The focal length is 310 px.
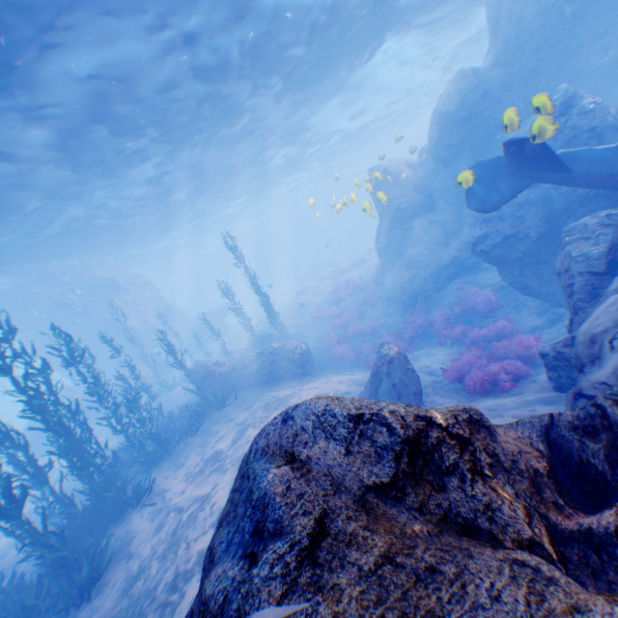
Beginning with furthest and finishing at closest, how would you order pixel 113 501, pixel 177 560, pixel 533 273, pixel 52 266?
pixel 52 266 > pixel 533 273 > pixel 113 501 > pixel 177 560

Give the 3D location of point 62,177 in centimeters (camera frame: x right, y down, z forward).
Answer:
(-1174, -627, 1470)

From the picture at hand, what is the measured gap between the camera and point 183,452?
11.5 meters

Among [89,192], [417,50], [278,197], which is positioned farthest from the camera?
[278,197]

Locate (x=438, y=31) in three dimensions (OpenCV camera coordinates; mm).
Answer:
(8794, -18797, 20922)

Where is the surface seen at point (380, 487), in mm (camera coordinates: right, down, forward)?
(378, 935, 1622)

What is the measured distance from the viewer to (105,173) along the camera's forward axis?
53.6ft

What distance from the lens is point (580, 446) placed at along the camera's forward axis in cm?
253

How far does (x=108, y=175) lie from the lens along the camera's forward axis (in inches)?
656

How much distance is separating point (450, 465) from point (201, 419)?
13908 mm

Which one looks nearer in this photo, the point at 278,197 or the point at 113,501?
the point at 113,501

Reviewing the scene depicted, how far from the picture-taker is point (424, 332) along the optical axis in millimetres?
15945

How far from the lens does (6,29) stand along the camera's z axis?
7727 mm

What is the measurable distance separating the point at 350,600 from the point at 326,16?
18.6 meters

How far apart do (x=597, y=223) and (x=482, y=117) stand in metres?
11.1

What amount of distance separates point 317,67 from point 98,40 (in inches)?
463

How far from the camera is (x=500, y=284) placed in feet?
47.4

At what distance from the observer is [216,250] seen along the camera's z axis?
2852 inches

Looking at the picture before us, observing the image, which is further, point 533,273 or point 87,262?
point 87,262

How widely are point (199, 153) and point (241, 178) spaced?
32.7ft

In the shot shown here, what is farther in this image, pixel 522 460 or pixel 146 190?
pixel 146 190

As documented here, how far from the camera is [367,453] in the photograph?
1738 mm

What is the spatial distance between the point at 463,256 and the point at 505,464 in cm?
1629
